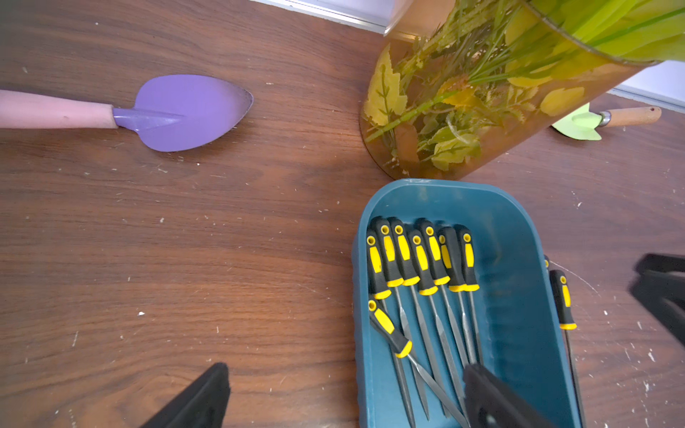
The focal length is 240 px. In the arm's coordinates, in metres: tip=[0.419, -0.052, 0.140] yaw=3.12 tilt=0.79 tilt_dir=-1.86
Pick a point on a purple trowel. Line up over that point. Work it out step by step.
Purple trowel: pixel (192, 110)
Spot straight below the gripper: (305, 334)
Error right in the picture ≈ -0.115 m
Error up in the picture ≈ 0.188 m
Picture right, in the arm's axes = (cos(yaw), sin(yaw)) = (cos(3.12), sin(3.12)) = (-1.000, 0.022)
Picture up, in the arm's axes = (-sin(yaw), cos(yaw)) = (-0.022, -1.000)
Move = error right × picture right + error up × picture up = -0.115 × (-1.000, 0.022) + 0.188 × (-0.022, -1.000) = (0.111, -0.191) m
Goal = tip + move = (0.419, -0.052) + (0.111, -0.191) = (0.530, -0.243) m
Length of the move = √(0.111² + (-0.191)²) = 0.221 m
Lined up to begin with (within 0.02 m)? 0.221 ≥ 0.02, so no
